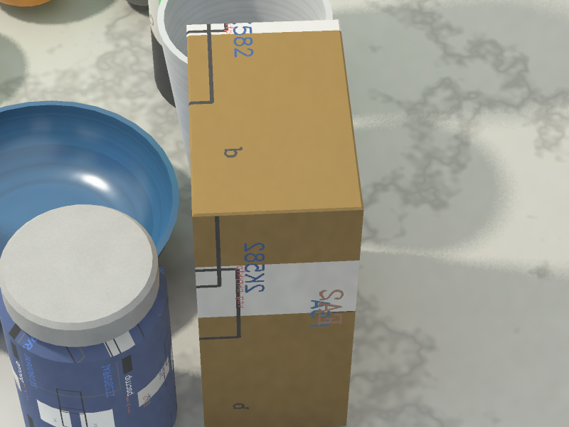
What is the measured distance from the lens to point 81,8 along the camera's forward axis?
0.838 meters

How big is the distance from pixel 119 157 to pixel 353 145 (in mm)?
208

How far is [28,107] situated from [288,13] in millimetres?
142

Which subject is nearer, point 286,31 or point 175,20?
point 286,31

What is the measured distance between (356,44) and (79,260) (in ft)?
0.965

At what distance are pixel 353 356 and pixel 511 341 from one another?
0.245 feet

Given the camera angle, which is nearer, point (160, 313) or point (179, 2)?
point (160, 313)

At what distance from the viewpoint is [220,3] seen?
0.708 meters

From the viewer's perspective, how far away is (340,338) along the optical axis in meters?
0.610

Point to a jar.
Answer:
[87, 321]

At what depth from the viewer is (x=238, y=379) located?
2.063ft

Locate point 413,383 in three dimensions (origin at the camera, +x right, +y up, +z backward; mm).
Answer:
(59, -78, -679)

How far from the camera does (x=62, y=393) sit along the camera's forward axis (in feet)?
1.931

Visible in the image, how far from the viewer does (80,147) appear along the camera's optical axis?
2.461 feet

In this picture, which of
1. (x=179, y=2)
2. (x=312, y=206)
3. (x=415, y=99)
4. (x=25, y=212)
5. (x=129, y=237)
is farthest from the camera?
(x=415, y=99)

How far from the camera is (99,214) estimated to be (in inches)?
23.33

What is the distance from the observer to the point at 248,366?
621 mm

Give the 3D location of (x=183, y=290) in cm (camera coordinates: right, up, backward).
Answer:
(-4.9, -3.7, -71.1)
